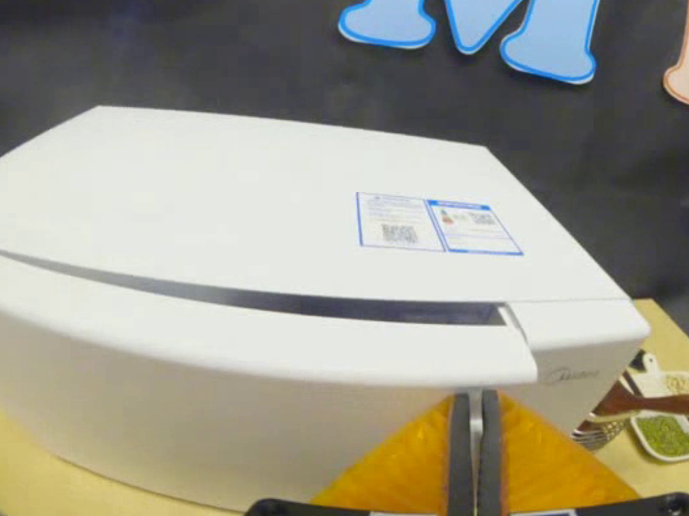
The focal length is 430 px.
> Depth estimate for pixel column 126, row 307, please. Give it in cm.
Maybe 15.4 centimetres.
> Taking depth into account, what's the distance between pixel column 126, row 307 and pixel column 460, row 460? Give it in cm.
I'd say 13.6 centimetres.
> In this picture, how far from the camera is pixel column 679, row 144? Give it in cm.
That's 48.6 centimetres.
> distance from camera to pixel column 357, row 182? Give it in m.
Roughly 0.276 metres from the viewpoint.
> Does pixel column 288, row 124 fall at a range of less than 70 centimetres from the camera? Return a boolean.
True
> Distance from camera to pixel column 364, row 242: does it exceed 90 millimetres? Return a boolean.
True
